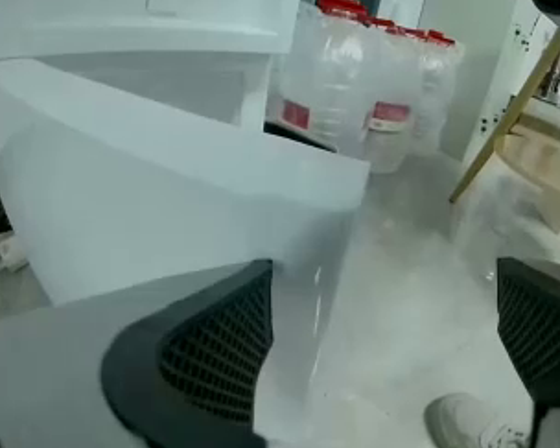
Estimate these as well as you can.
How far back from the lens is the point at 490,303?
(A) 0.498 m (B) 0.853 m
-> (A) 0.498 m
When you look at this picture and think about how far things are from the camera, which would you say is nearer, the point at 452,373 or the point at 470,220?
(A) the point at 452,373 (B) the point at 470,220
-> (A) the point at 452,373
Where along the depth axis is the point at 409,10, counting from the camera?
(A) 1.651 m (B) 0.859 m
-> (B) 0.859 m
Estimate depth: the point at 144,28.
(A) 0.205 m (B) 0.103 m
-> (A) 0.205 m
The point at 490,303 is how far from the point at 409,10?
(A) 1.167 m (B) 1.841 m (C) 2.903 m
-> (A) 1.167 m
What's the z-distance of the point at 538,118 from the camera?
(A) 0.158 m (B) 0.629 m (C) 1.254 m (D) 0.316 m
-> (C) 1.254 m
camera to the point at 529,58 distance pls
(A) 1.059 m (B) 0.523 m (C) 2.146 m (D) 4.349 m
-> (A) 1.059 m
Checking: how far is the point at 452,373 from the point at 529,58?
(A) 0.623 m (B) 1.320 m (C) 0.907 m (D) 1.921 m
-> (D) 1.921 m
